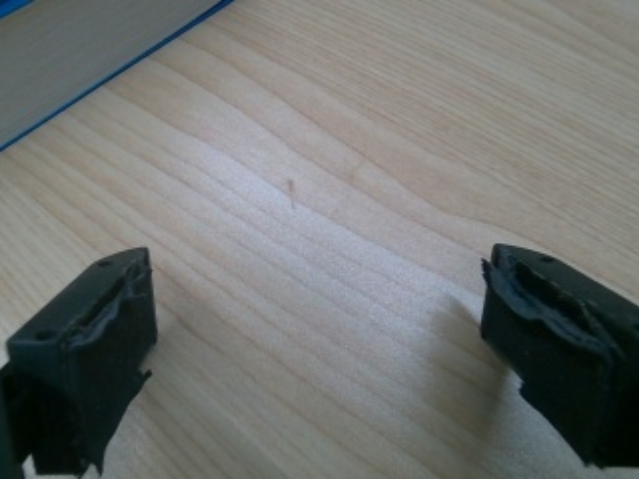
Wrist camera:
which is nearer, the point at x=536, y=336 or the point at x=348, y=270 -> The point at x=536, y=336
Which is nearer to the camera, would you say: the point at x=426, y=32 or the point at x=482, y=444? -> The point at x=482, y=444
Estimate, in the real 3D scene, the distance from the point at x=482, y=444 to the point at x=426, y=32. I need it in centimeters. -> 13.5 centimetres
